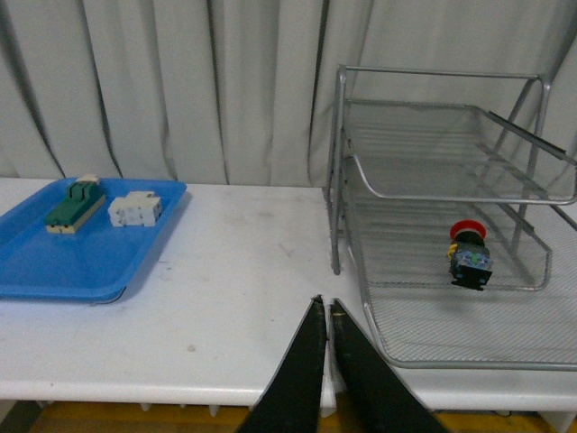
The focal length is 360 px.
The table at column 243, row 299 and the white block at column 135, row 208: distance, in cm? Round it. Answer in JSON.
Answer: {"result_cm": 25}
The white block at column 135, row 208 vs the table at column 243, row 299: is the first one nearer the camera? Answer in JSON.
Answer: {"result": false}
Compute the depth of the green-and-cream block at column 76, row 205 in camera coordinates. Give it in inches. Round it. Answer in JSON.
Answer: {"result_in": 24}
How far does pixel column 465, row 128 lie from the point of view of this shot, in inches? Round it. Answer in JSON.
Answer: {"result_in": 26}
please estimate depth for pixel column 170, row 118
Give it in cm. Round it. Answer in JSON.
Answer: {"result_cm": 66}
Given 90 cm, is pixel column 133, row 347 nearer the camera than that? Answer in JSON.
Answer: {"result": true}
